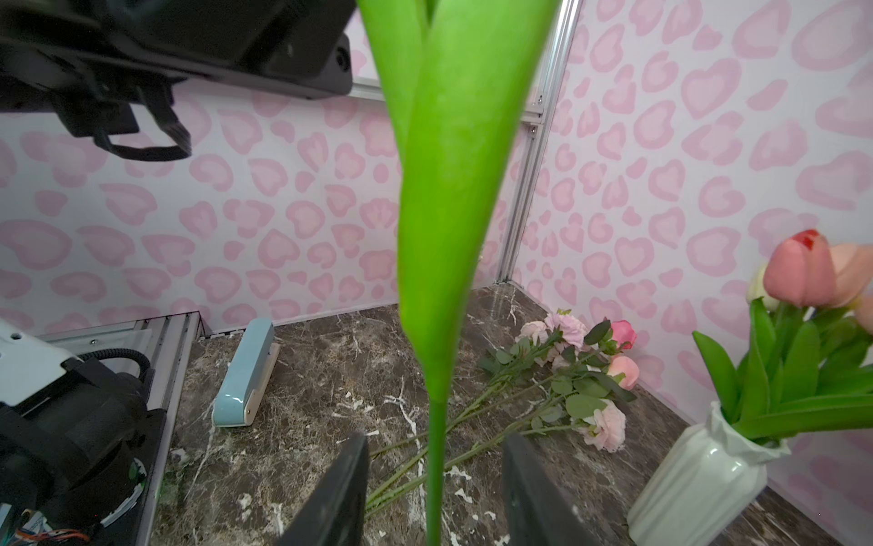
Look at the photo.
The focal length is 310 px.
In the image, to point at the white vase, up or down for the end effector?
Down from the camera's view.
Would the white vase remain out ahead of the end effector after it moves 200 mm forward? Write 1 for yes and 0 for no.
0
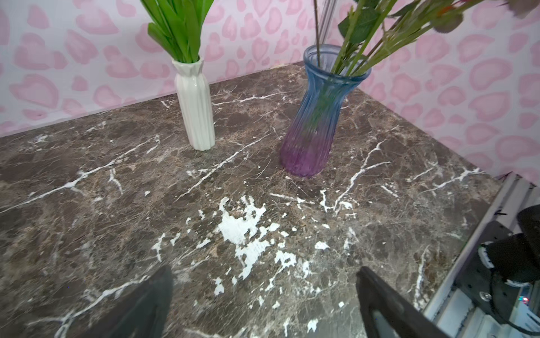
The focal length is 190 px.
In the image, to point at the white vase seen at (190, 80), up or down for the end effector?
Up from the camera's view.
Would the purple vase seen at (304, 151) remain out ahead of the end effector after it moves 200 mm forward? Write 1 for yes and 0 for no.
1
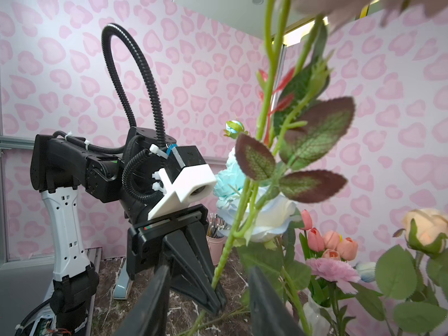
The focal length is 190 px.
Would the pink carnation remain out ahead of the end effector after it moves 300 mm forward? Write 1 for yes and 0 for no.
0
